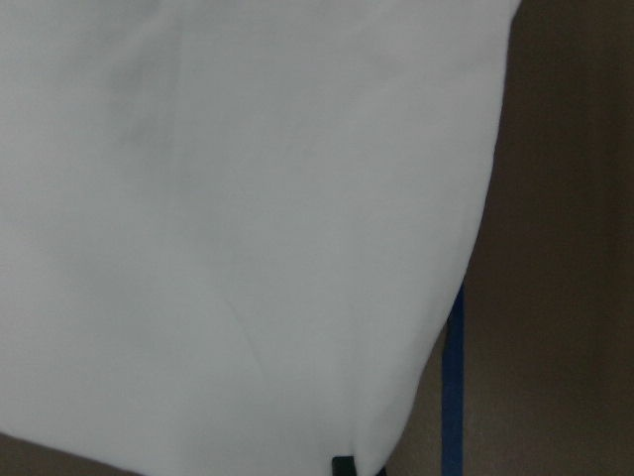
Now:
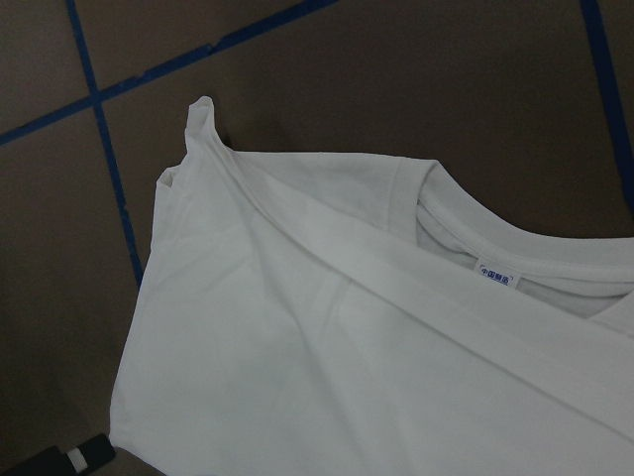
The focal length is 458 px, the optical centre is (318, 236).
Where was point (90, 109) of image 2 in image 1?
out of view
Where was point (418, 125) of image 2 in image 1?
out of view
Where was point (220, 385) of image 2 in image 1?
out of view
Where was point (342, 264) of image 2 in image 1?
out of view
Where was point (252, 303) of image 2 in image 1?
out of view
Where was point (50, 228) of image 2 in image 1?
out of view
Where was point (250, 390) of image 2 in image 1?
out of view
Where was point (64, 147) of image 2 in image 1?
out of view
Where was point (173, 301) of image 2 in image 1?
out of view
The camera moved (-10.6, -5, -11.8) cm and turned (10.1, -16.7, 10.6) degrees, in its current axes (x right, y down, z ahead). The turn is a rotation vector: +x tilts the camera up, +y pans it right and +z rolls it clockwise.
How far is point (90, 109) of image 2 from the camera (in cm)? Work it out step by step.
Same point in image 1: out of view, so can't triangulate
Depth ≈ 41.0 cm
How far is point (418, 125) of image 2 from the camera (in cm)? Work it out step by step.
Same point in image 1: out of view, so can't triangulate
Depth ≈ 32.3 cm
